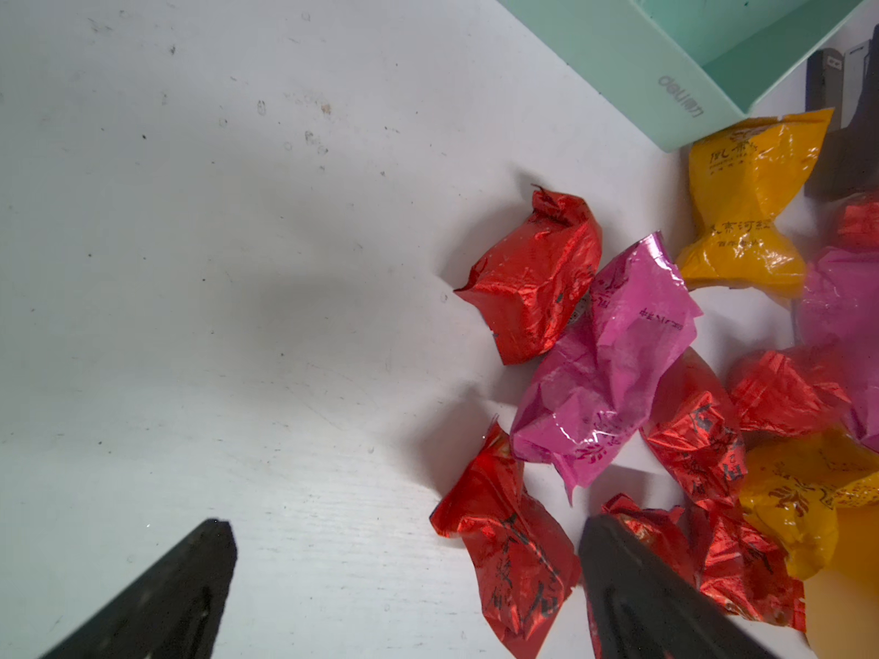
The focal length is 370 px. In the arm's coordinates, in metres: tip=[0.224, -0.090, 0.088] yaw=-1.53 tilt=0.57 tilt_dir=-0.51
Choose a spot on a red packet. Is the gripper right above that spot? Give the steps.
Red packet: at (528, 566)
Where the gripper would land: (358, 443)
Offset right in the picture ≈ 0.063 m
Offset up in the picture ≈ -0.043 m
Picture right, in the arm's axes = (cos(yaw), sin(yaw)) = (cos(-1.53), sin(-1.53)) = (0.041, -0.999)
Picture up, in the arm's axes = (-sin(yaw), cos(yaw)) = (0.999, 0.041)
Move = offset right × picture right + offset up × picture up = 0.063 × (0.041, -0.999) + (-0.043) × (0.999, 0.041) = (-0.040, -0.065) m
New position = tip + move = (0.224, -0.090) + (-0.040, -0.065) = (0.184, -0.155) m
Distance to move = √((-0.040)² + (-0.065)²) = 0.076 m
Lined up (within 0.02 m)? 0.076 ≥ 0.02, so no
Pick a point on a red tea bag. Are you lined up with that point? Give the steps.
Red tea bag: at (788, 392)
Where the gripper would land: (358, 443)
Offset right in the picture ≈ 0.243 m
Offset up in the picture ≈ 0.014 m
Picture right, in the arm's axes = (cos(yaw), sin(yaw)) = (cos(-1.53), sin(-1.53)) = (0.041, -0.999)
Picture up, in the arm's axes = (-sin(yaw), cos(yaw)) = (0.999, 0.041)
Move = offset right × picture right + offset up × picture up = 0.243 × (0.041, -0.999) + 0.014 × (0.999, 0.041) = (0.024, -0.242) m
New position = tip + move = (0.224, -0.090) + (0.024, -0.242) = (0.248, -0.332) m
Distance to move = √(0.024² + (-0.242)²) = 0.243 m
Lined up (within 0.02 m)? 0.243 ≥ 0.02, so no
